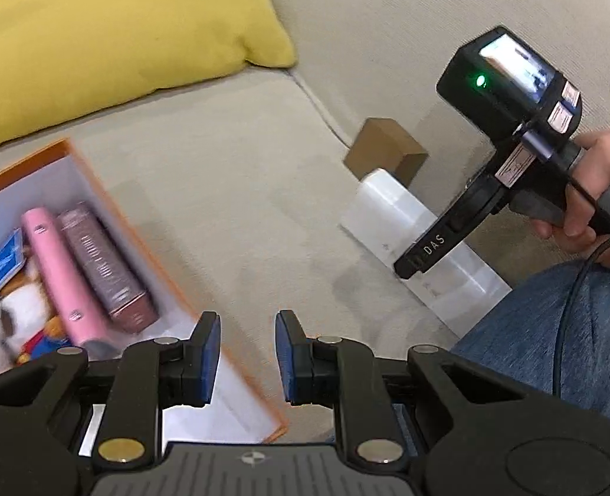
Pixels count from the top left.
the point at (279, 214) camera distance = 39.2 cm.
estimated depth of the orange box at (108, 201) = 23.3 cm.
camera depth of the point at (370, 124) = 41.7 cm.
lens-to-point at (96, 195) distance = 24.1 cm.
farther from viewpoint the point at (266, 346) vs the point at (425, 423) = The point at (266, 346).
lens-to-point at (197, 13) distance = 42.1 cm.
